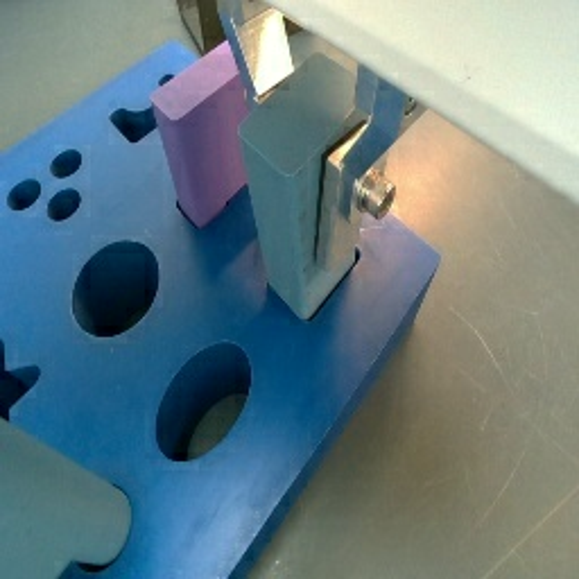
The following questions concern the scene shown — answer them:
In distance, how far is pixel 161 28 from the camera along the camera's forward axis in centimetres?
37.0

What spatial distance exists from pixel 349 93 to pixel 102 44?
13.56 inches

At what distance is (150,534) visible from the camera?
0.429 ft

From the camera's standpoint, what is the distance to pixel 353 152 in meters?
0.110

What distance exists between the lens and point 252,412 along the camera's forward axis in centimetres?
14.9

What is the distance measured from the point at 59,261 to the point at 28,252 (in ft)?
0.064

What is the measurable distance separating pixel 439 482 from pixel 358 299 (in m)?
0.086

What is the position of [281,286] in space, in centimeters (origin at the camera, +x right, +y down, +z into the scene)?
(-0.1, -0.2, 16.3)

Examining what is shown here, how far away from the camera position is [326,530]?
17.5 cm

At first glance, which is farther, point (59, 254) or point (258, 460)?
point (59, 254)

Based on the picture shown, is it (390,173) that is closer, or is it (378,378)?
(378,378)

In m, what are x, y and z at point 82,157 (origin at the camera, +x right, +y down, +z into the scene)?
(-0.123, -0.062, 0.215)

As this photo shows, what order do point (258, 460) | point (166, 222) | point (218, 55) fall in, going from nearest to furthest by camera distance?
point (258, 460), point (218, 55), point (166, 222)

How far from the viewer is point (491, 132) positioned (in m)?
0.061

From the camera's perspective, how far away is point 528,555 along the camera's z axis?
169 mm

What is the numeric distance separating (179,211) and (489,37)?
0.536 ft

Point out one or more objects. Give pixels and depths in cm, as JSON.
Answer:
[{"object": "pink block", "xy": [202, 141], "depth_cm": 16.4}]

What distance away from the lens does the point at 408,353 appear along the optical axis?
21.3 cm
